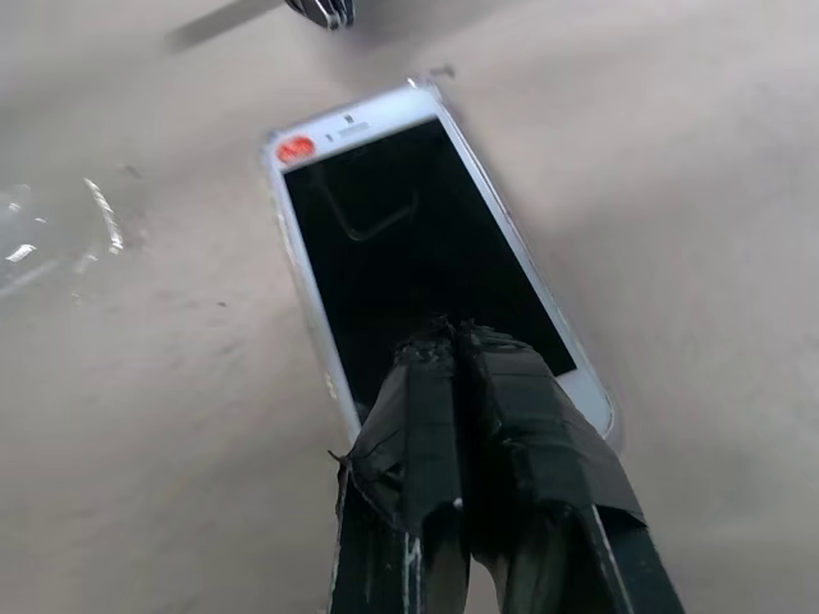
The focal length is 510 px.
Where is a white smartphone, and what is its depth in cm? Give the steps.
Pixel: (365, 218)
Edge pixels: (315, 337), (527, 254)
Apparent size = √((527 - 315)² + (337 - 254)²) = 228 px
True size ≈ 6.1 cm
Depth = focal length · true size / apparent size = 510 · 6.1 / 228 = 13.6 cm
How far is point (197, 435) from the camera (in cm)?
12.9
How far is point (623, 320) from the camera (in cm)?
12.7
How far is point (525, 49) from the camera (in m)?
0.168
